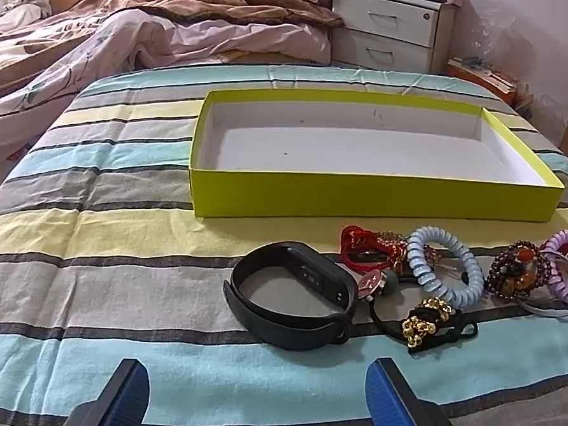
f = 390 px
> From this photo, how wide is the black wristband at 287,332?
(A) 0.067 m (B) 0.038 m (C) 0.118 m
A
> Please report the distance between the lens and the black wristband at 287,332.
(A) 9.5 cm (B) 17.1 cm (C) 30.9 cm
B
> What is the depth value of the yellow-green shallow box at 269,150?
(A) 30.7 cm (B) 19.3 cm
A
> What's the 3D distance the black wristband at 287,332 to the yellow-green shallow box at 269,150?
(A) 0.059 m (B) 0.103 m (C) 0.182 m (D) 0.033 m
C
